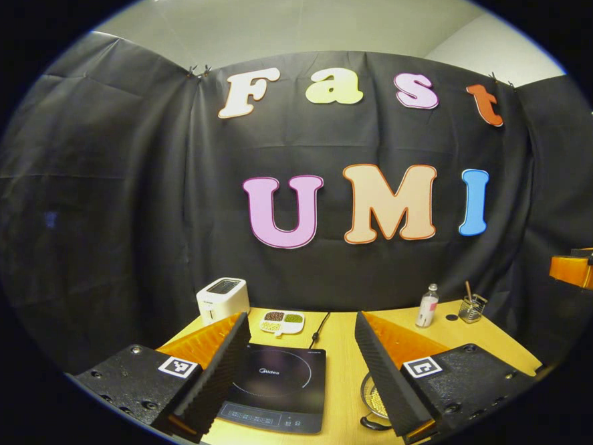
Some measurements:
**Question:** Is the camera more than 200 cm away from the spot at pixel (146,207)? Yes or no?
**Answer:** No.

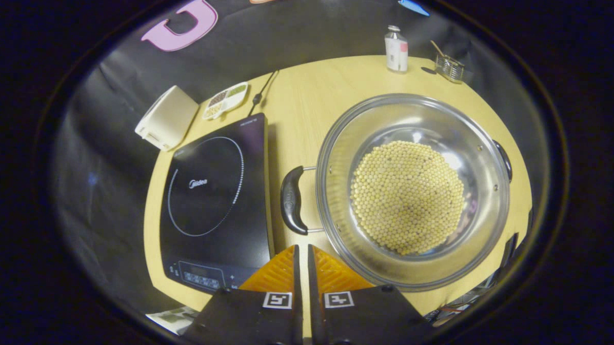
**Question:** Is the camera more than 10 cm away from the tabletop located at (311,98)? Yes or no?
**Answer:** Yes.

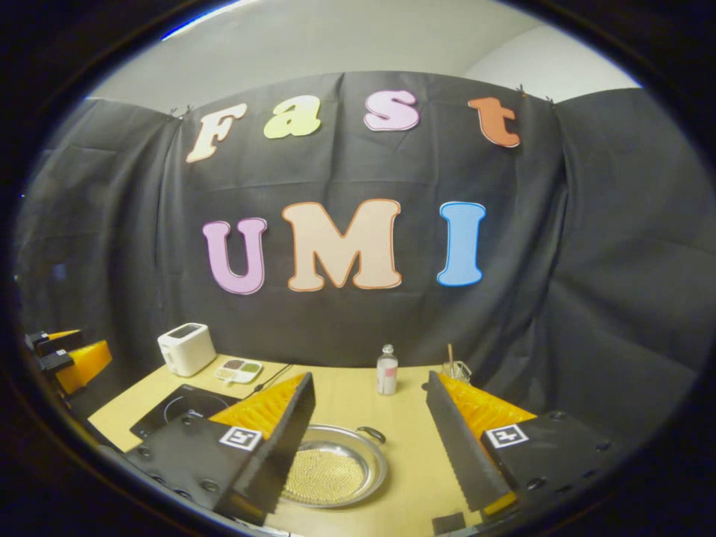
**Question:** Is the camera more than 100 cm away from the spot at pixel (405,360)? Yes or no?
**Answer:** No.

